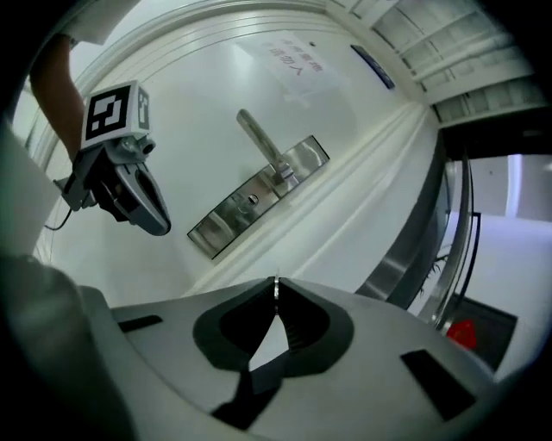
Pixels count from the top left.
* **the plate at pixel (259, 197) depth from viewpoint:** 234 mm
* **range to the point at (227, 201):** 225 mm
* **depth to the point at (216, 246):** 225 mm
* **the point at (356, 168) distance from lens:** 252 mm
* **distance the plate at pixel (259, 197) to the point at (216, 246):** 120 mm
